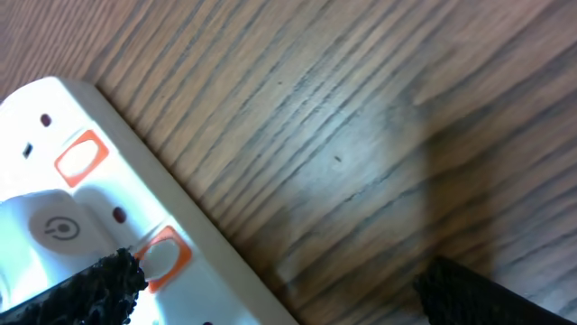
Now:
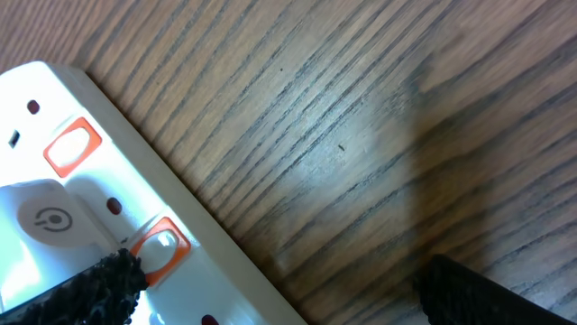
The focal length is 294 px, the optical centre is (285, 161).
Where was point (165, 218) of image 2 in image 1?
[168, 227]
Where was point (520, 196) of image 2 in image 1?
[515, 207]
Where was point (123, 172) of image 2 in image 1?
[128, 183]
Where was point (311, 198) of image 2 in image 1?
[309, 207]
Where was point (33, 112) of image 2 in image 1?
[46, 125]
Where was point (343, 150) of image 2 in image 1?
[340, 161]
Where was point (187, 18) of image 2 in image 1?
[190, 34]
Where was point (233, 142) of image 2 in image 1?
[234, 153]
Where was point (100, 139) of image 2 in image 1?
[107, 150]
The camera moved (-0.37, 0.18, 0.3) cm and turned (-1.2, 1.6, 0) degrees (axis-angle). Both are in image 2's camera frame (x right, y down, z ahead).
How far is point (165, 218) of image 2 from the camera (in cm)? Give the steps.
Match in image 1: (168, 227)
Lens distortion: small
Corrected for the turn = (168, 227) rotated by (1.2, -1.6, 0) degrees = (159, 221)
Disparity in x = 159 - 165 = -6 px, too small to triangulate
Depth ≈ 10.6 cm
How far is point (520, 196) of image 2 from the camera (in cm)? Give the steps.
Match in image 1: (515, 207)
Lens distortion: small
Corrected for the turn = (515, 207) rotated by (1.2, -1.6, 0) degrees = (501, 200)
Disparity in x = 501 - 520 = -19 px
Pixels from centre = 501 - 285 = 216 px
Depth = (focal length × move right - pixels from centre × move ahead) / disparity = (294 × (-0.37) - 216 × 0.3) / (-19) = (-108.78 - 64.8) / (-19) = -173.58 / (-19) = 9.1 cm
